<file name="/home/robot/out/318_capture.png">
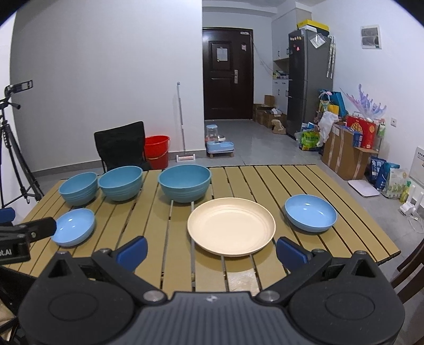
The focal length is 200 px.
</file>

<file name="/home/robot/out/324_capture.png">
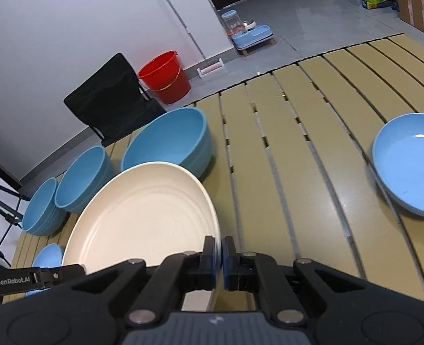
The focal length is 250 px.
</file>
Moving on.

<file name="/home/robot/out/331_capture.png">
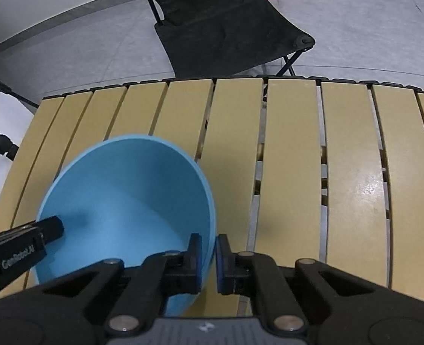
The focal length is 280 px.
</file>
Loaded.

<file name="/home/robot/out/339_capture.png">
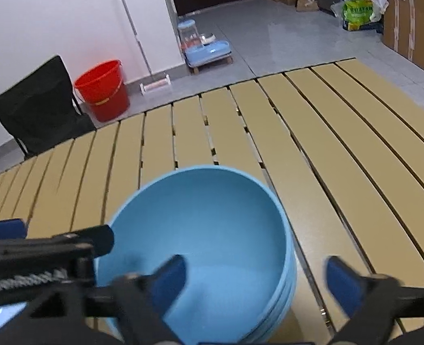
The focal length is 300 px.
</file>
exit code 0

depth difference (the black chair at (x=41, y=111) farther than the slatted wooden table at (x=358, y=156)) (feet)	2.5
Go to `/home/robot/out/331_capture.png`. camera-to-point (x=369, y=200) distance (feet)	0.7
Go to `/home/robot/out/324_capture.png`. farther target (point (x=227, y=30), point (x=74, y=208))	point (x=227, y=30)
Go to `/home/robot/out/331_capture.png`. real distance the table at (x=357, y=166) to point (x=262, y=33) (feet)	2.0
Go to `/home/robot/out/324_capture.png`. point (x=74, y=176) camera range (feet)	1.6
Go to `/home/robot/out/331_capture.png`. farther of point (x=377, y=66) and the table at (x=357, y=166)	point (x=377, y=66)
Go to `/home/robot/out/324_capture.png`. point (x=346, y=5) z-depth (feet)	5.6
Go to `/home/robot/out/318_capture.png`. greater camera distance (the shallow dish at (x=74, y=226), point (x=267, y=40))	point (x=267, y=40)
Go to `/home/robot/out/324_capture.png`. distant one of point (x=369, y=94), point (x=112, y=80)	point (x=112, y=80)
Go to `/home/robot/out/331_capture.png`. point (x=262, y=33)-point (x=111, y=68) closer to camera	point (x=262, y=33)
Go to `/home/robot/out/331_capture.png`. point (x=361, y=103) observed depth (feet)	0.8
